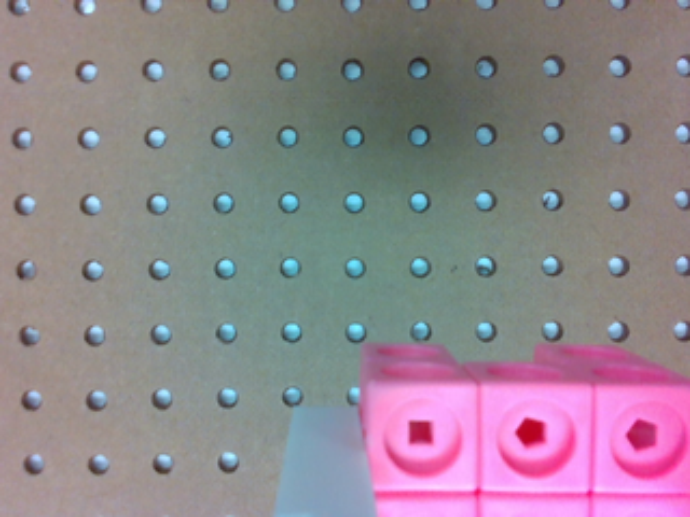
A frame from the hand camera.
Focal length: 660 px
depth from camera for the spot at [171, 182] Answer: ~25.5 cm.
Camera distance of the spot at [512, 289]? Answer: ~25.6 cm.
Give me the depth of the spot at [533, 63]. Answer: ~25.2 cm.
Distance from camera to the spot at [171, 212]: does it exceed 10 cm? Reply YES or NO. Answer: YES.
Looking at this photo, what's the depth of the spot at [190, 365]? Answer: ~25.9 cm.
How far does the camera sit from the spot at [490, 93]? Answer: ~25.3 cm.
